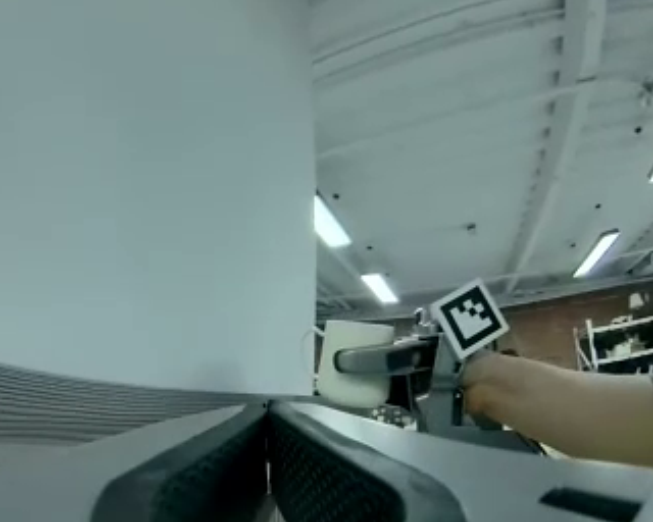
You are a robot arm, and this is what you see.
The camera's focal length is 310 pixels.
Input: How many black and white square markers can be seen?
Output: There is one black and white square marker.
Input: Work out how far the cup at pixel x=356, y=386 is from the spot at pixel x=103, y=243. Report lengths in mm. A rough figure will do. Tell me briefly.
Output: Straight line: 297 millimeters.
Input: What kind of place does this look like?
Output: It looks like a large indoor workspace with a high white ceiling and strip lights.
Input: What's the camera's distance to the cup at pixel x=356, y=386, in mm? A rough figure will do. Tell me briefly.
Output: 332 millimeters or so.
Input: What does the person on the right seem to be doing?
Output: Holding a cup with a hand-held gripper.
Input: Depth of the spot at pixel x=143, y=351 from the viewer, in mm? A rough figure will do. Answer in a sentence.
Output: Its depth is about 257 millimeters.
